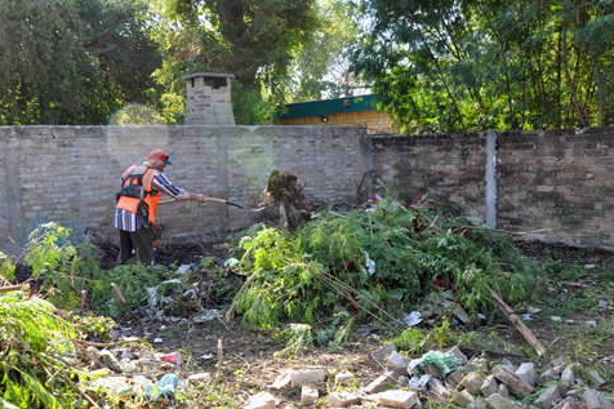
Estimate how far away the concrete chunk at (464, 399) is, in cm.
367.2
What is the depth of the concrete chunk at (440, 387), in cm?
387.5
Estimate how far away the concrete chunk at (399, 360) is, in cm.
416.0
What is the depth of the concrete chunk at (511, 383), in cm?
382.6
